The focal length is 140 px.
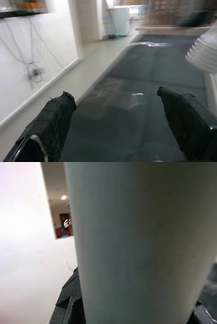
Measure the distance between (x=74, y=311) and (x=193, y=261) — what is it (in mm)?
52

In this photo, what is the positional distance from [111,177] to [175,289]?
1.68 inches

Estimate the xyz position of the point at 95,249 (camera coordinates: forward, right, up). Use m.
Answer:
(0.046, -0.004, -0.002)

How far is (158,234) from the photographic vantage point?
0.129ft

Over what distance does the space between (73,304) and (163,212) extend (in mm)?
53

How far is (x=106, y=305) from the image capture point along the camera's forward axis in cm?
5.5

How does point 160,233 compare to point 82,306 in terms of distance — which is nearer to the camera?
point 160,233

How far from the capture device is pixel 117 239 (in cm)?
4.2

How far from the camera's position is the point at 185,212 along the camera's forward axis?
3.7cm

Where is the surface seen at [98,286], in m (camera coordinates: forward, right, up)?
(0.052, -0.004, -0.017)

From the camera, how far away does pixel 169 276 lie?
45 millimetres

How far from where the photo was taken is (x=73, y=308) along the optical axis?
0.061 metres

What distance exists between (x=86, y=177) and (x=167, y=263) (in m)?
0.036

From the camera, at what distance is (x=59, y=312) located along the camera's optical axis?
2.38 inches

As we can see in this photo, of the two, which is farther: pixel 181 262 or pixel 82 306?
pixel 82 306

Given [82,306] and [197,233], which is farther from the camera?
[82,306]

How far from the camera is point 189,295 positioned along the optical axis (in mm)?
52

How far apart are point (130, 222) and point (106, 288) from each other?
26 mm

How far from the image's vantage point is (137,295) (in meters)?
0.049

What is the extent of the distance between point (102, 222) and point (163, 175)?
0.020 meters

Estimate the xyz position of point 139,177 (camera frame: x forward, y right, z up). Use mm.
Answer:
(35, 8, 16)
